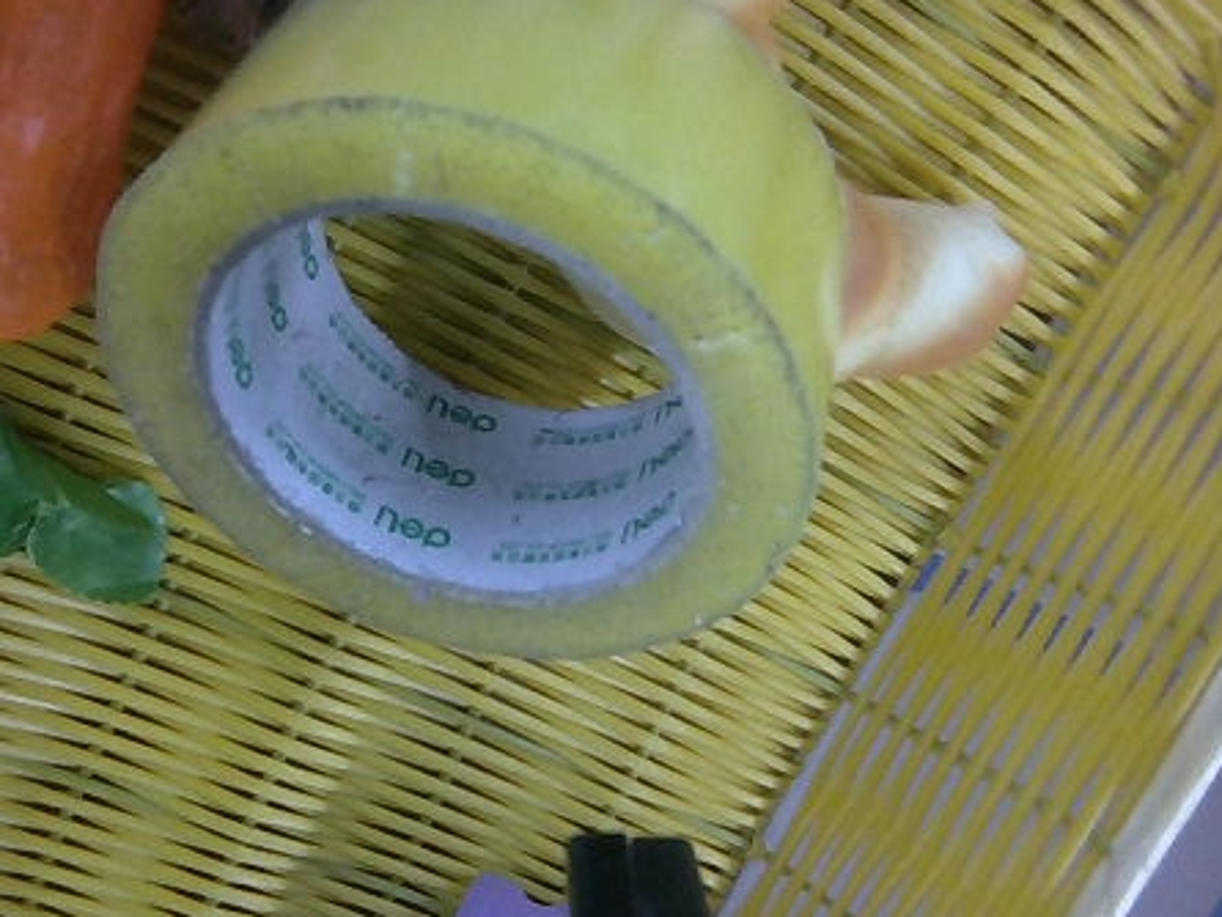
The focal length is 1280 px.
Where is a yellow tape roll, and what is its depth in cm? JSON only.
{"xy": [531, 91], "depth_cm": 15.6}
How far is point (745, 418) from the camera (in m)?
0.177
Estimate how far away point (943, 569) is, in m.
0.288
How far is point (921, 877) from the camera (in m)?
0.274
